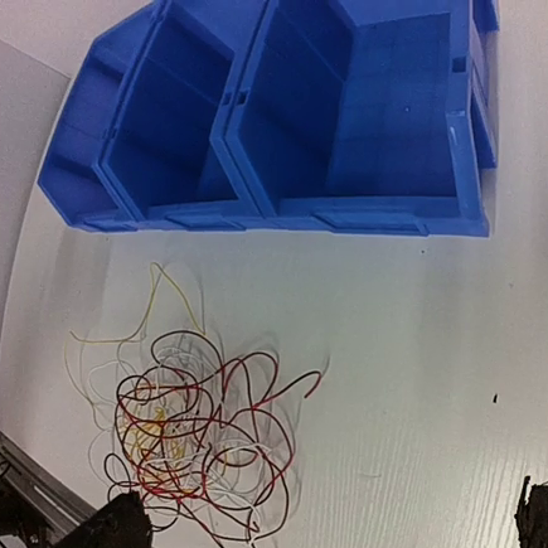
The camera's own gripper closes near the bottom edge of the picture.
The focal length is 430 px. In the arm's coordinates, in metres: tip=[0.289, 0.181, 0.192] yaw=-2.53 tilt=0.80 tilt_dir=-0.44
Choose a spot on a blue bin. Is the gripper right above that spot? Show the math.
Blue bin: pixel (350, 129)
Where the gripper would land: (469, 438)
Gap right in the picture ≈ -0.077 m
Gap up in the picture ≈ 0.248 m
Picture right, in the arm's axes = (cos(yaw), sin(yaw)) = (cos(-2.53), sin(-2.53)) = (-0.819, -0.574)
Picture up, in the arm's axes = (-sin(yaw), cos(yaw)) = (0.574, -0.819)
Move = gap right * picture right + gap up * picture up = -0.077 * (-0.819, -0.574) + 0.248 * (0.574, -0.819) = (0.205, -0.159) m
New position = tip + move = (0.289, 0.181) + (0.205, -0.159) = (0.494, 0.022) m
Length of the move = sqrt(0.205^2 + (-0.159)^2) = 0.259 m
Lined up (within 0.02 m)? 0.259 >= 0.02, so no
